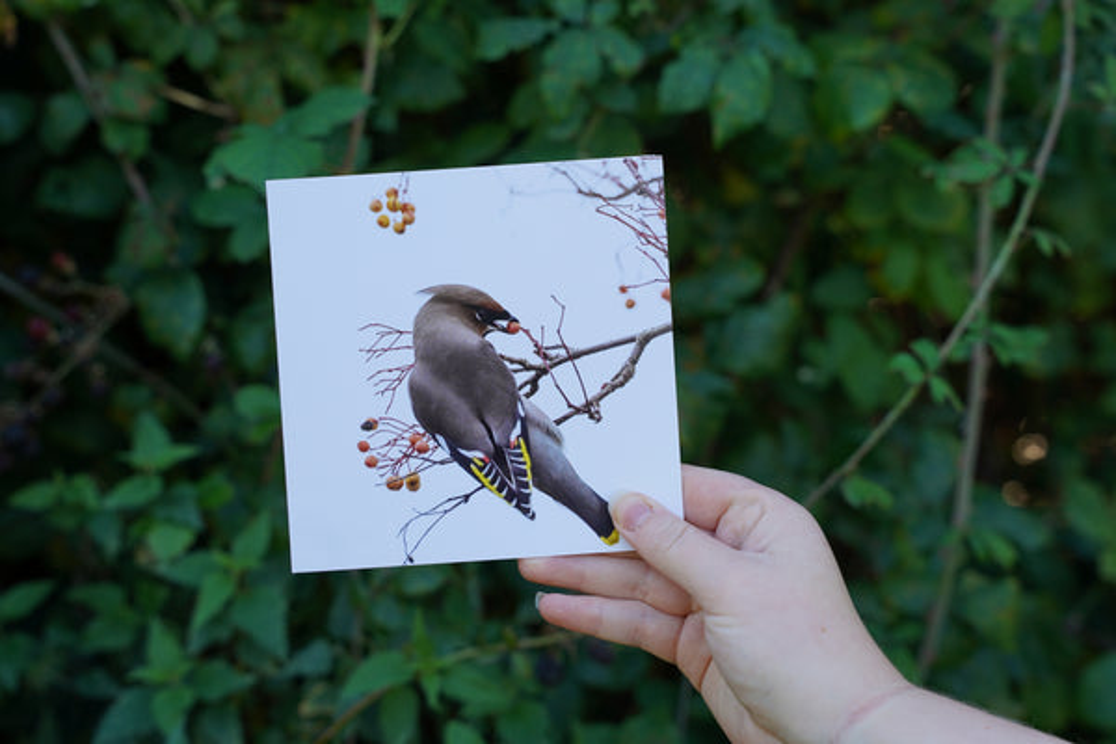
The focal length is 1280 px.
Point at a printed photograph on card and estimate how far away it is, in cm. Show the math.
Position in the image: (473, 361)
Edge pixels: (291, 529), (663, 183)
Apparent size = √((663 − 291)² + (529 − 183)²) = 508 px
True size ≈ 18.5 cm
Depth = focal length × true size ÷ apparent size = 1280 × 18.5 ÷ 508 = 46.6 cm
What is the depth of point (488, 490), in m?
0.47
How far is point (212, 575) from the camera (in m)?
0.55
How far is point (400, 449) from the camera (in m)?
0.47
